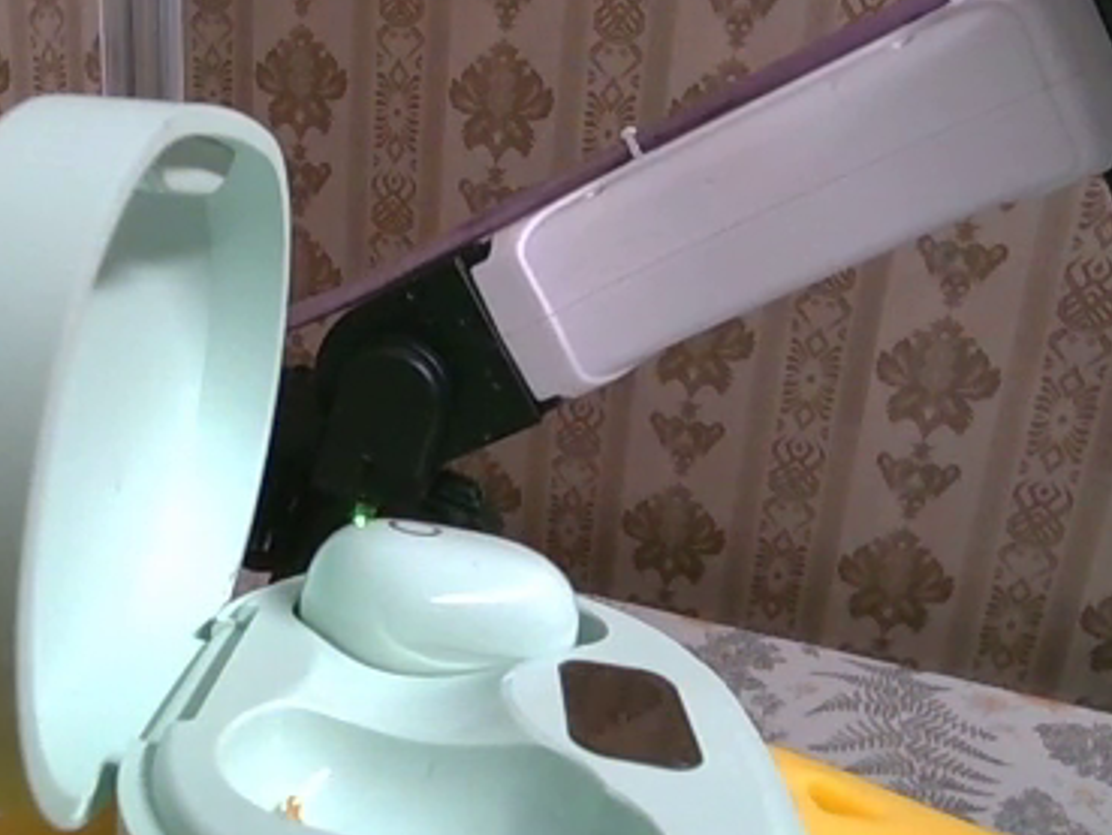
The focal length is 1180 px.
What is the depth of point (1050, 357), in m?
0.660
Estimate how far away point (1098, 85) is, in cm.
29.8
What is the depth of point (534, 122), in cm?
73.3
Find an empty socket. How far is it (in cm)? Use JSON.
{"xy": [471, 824], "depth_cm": 6.9}
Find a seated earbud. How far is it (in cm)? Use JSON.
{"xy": [432, 598], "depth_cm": 8.2}
